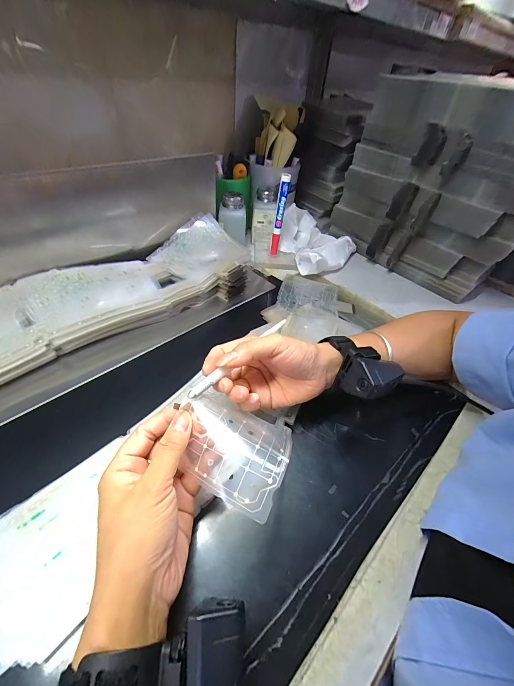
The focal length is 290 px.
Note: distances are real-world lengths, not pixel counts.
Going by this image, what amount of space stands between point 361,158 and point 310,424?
493mm

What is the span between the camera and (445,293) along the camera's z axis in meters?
0.520

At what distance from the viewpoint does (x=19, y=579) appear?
0.204 m

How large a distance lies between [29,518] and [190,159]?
50.0 centimetres

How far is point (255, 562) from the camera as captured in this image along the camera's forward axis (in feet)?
0.742

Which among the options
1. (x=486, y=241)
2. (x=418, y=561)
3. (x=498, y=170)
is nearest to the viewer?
(x=418, y=561)

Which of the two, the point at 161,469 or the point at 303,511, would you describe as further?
the point at 303,511

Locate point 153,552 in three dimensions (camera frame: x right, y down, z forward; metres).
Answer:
(-0.061, 0.124, 0.170)

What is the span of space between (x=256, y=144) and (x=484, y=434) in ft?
2.099

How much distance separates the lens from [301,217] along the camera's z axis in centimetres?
62.9

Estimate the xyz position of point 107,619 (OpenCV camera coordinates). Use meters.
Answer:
(-0.078, 0.145, 0.150)

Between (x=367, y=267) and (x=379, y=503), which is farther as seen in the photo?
(x=367, y=267)

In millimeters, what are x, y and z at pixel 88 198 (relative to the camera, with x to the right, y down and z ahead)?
(-271, -233, 461)

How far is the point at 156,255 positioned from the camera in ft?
1.554

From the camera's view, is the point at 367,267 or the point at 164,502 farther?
the point at 367,267

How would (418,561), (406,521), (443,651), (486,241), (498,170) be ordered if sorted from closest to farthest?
(443,651), (418,561), (406,521), (498,170), (486,241)

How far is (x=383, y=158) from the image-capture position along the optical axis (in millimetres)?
502

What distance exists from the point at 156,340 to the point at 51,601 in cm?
29.5

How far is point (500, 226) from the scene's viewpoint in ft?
1.375

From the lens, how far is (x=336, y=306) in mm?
481

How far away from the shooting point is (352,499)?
26.5 centimetres

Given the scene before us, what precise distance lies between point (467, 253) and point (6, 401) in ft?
2.251

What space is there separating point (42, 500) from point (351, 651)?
0.262 m
